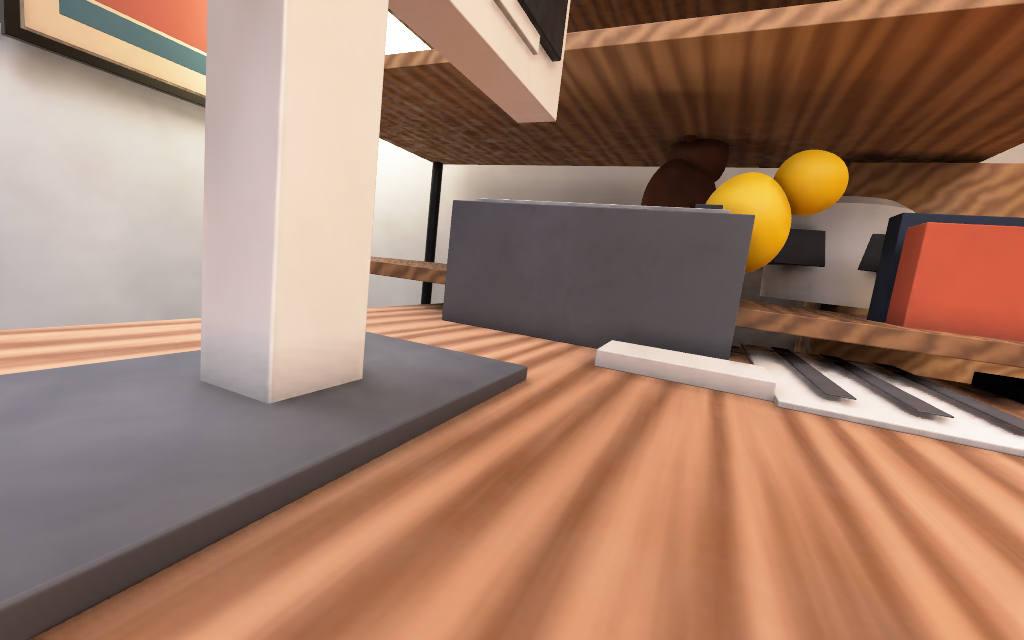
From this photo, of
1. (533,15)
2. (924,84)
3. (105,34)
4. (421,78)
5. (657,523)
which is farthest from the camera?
(105,34)

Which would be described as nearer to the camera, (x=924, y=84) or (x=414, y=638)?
(x=414, y=638)

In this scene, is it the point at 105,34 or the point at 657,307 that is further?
the point at 105,34

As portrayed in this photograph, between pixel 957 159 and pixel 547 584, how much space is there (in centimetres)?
149.8

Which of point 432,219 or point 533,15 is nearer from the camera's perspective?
point 533,15

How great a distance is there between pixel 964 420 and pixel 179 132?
7.229ft

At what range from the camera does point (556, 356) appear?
57.6 cm

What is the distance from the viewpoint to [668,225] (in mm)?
614

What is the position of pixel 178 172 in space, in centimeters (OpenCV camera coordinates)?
(-125.4, -55.5, 158.8)

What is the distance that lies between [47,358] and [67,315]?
1486mm

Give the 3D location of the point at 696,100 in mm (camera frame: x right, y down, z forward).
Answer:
(387, -460, 886)

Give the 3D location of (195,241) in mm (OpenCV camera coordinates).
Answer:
(-1257, -312, 1677)

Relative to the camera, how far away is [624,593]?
15.7cm

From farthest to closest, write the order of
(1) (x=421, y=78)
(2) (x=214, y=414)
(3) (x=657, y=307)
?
(1) (x=421, y=78), (3) (x=657, y=307), (2) (x=214, y=414)

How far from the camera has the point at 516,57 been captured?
45.6cm

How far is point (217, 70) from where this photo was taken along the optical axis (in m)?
0.257

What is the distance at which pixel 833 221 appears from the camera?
3.040 feet

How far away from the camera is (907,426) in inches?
15.79

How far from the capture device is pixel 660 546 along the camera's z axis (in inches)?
7.39

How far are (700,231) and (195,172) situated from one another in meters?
1.877

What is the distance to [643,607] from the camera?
5.97 inches

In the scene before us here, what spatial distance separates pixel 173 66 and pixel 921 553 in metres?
2.124

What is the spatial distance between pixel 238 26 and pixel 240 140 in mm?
64
